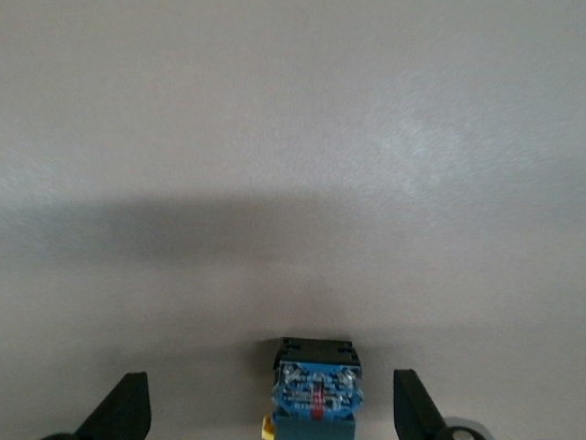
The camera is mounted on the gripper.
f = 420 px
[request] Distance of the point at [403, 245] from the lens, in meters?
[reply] 0.181
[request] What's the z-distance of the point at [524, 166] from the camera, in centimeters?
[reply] 17.8
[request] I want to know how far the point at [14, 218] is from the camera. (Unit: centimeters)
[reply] 18.4
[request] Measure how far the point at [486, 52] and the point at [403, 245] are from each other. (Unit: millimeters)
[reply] 89
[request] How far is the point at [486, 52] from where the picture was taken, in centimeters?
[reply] 17.5
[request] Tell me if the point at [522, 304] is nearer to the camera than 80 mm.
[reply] no
